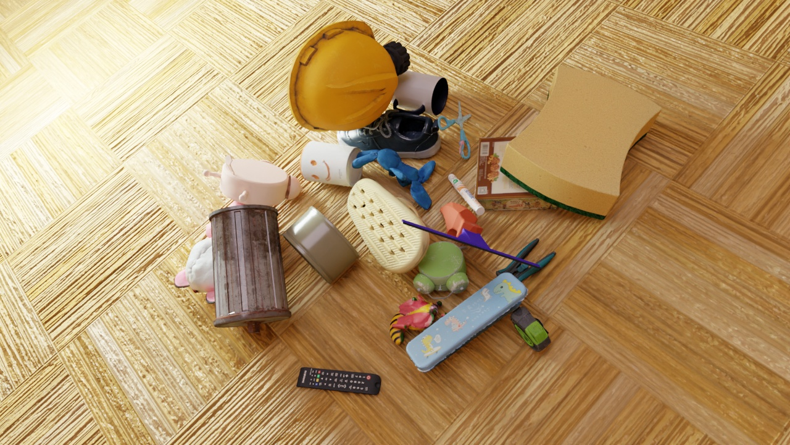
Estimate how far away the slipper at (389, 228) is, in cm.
103.6
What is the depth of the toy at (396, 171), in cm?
109.5
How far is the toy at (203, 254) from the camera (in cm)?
109.7
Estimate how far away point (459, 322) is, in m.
0.848
